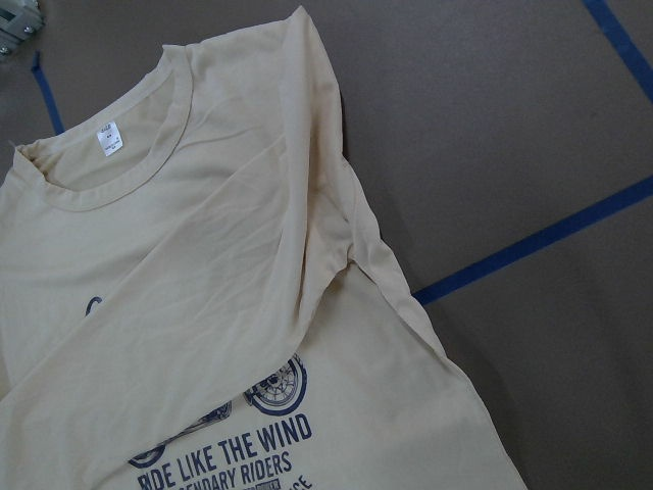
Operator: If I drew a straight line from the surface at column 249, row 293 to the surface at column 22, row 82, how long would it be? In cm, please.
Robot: Estimated: 31.4 centimetres.
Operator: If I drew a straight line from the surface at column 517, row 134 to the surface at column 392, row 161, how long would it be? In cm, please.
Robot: Estimated: 8.0 centimetres.
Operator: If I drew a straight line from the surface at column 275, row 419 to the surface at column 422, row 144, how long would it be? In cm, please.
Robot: Estimated: 21.4 centimetres.
